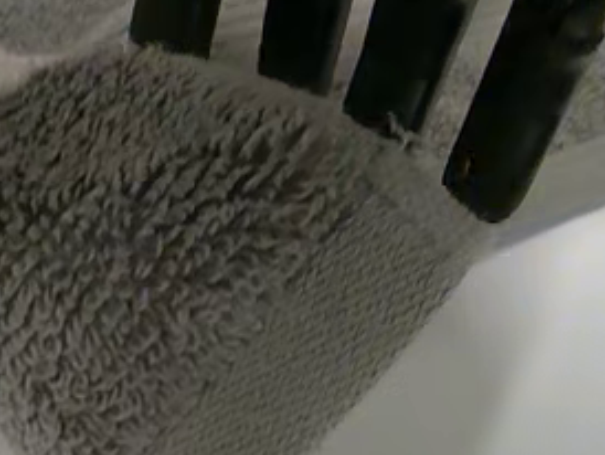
- Checking: how far is point column 542, row 438 from my camera right now? [centimeters] A rough figure will do.
= 26
- Checking: how far is point column 564, row 330 from my camera right now? [centimeters] A rough figure will do.
= 29
- Checking: how far is point column 575, row 358 from my camera right now? [centimeters] A rough figure will do.
= 28
- Checking: how far is point column 579, row 177 from my camera right now? [centimeters] A rough figure will do.
= 32
- Checking: how far is point column 356, row 447 from my camera right now? [centimeters] A rough figure will do.
= 25
- Checking: how far is point column 447, row 363 from my camera right now? [centimeters] A rough figure will do.
= 27
